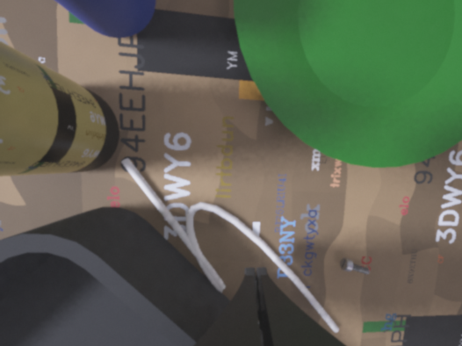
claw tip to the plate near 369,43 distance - 0.17 m
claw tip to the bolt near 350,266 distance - 0.08 m
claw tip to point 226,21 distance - 0.16 m
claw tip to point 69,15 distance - 0.19 m
